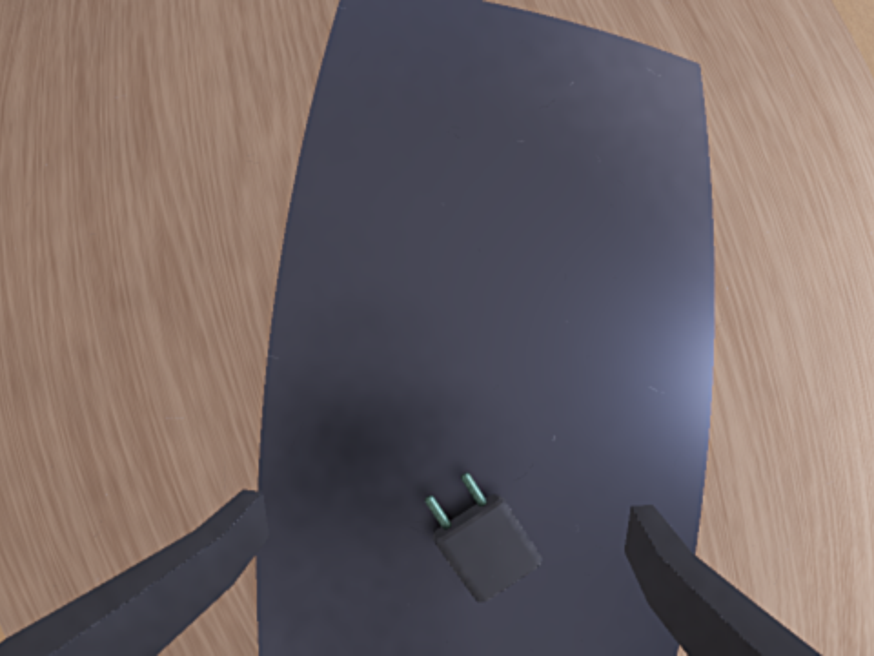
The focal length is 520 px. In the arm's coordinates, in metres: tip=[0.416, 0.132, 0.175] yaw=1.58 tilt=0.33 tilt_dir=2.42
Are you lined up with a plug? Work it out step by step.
Plug: at (485, 543)
Spot straight below the gripper: (412, 473)
Offset right in the picture ≈ 0.031 m
Offset up in the picture ≈ -0.029 m
Picture right, in the arm's axes = (cos(yaw), sin(yaw)) = (cos(1.58), sin(1.58)) = (-0.009, 1.000)
Picture up, in the arm's axes = (-sin(yaw), cos(yaw)) = (-1.000, -0.009)
Move = offset right × picture right + offset up × picture up = 0.031 × (-0.009, 1.000) + (-0.029) × (-1.000, -0.009) = (0.029, 0.031) m
Goal = tip + move = (0.416, 0.132) + (0.029, 0.031) = (0.445, 0.163) m
Distance to move = √(0.029² + 0.031²) = 0.042 m
Lined up (within 0.02 m)? 0.042 ≥ 0.02, so no
